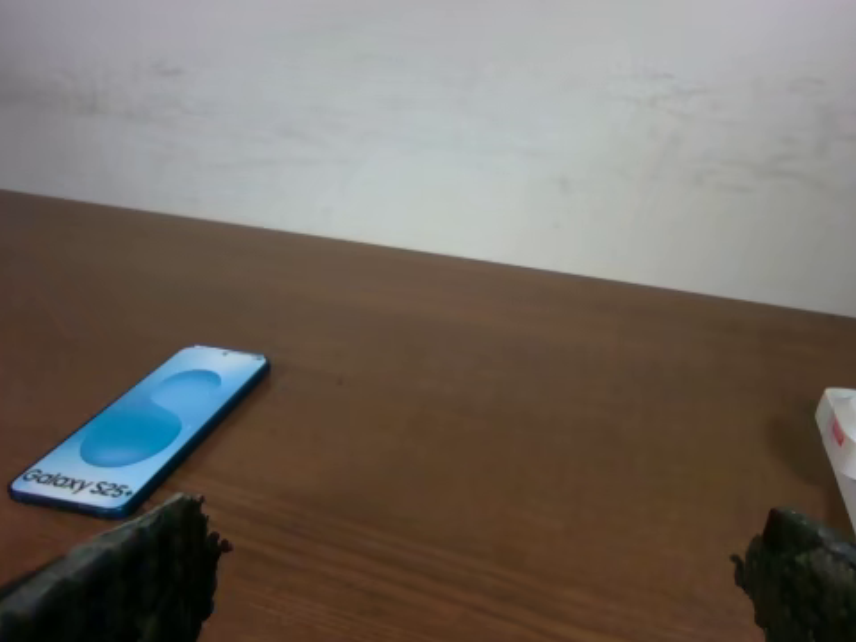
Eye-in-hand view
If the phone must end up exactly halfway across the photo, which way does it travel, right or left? Right
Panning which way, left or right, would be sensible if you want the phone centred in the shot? Left
